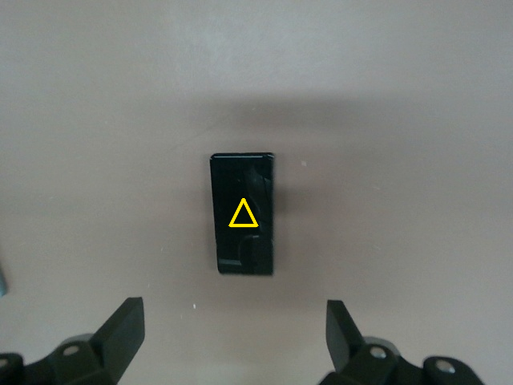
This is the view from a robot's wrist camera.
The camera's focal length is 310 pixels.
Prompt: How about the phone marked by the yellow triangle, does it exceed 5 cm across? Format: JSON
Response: {"answer": true}

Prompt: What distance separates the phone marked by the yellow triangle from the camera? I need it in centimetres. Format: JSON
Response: {"answer_cm": 36.5}

